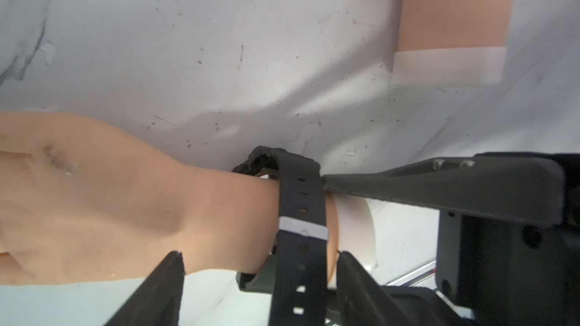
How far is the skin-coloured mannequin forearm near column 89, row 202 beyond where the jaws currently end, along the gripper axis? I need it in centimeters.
about 1.7 cm

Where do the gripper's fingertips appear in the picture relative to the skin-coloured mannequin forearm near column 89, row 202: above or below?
below

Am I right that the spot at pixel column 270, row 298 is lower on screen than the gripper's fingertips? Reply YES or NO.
YES

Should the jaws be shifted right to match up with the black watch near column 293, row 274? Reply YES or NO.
YES

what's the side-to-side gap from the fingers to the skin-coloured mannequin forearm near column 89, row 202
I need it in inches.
2.9 in left

